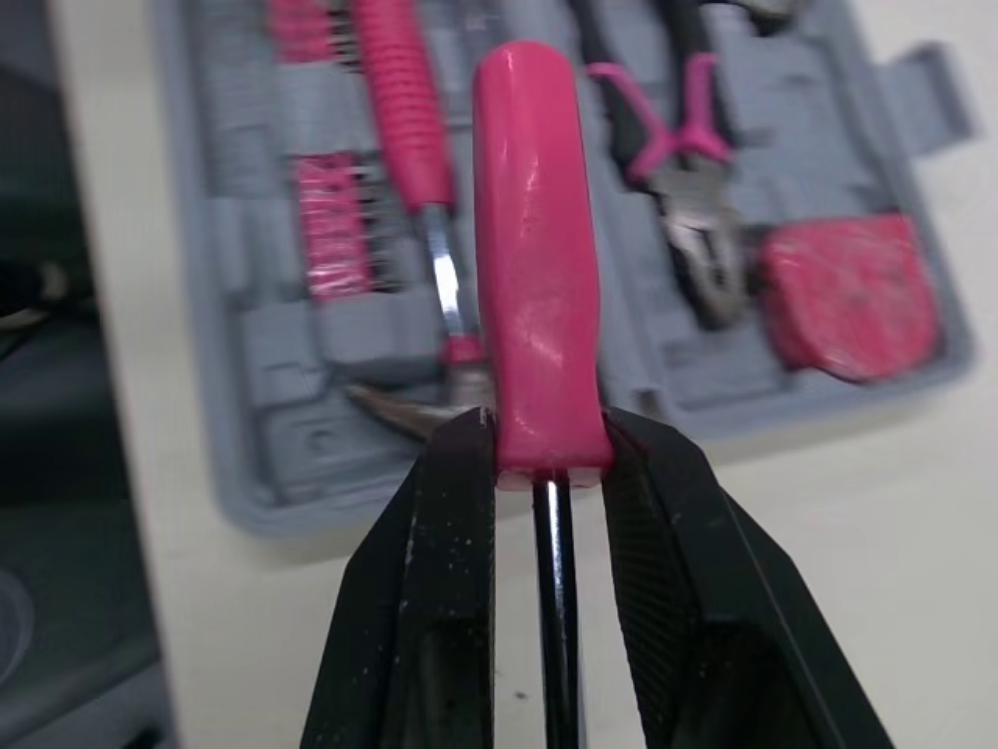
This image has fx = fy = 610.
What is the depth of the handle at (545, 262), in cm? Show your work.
Real size ~ 1.9 cm
Opposite edges: (478, 268), (595, 259)
Apparent size = sqrt((595 - 478)**2 + (268 - 259)**2) = 117 px
Distance from the camera = focal length * real size / apparent size = 610 * 1.9 / 117 = 9.9 cm
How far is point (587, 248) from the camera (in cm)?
10.0
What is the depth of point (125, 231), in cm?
18.7
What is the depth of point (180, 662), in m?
0.169
